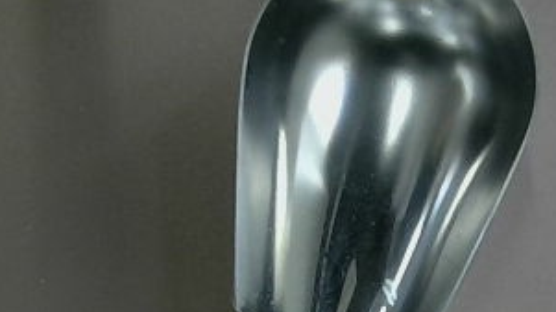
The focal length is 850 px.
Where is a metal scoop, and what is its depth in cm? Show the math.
Location: (386, 205)
Edge pixels: (240, 81), (532, 114)
Span in pixels = sqrt((532 - 240)^2 + (114 - 81)^2) = 294 px
True span ≈ 9.6 cm
Depth = focal length * true span / span in pixels = 850 * 9.6 / 294 = 27.8 cm
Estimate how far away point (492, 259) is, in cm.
31.7
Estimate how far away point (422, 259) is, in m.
0.295
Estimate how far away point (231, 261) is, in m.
0.318
